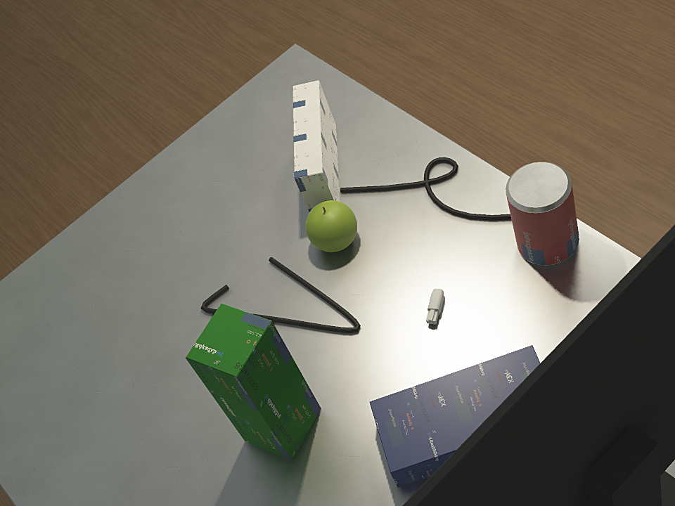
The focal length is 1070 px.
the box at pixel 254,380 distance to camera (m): 1.10
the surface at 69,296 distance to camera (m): 1.45
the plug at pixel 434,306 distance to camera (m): 1.27
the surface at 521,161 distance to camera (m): 2.22
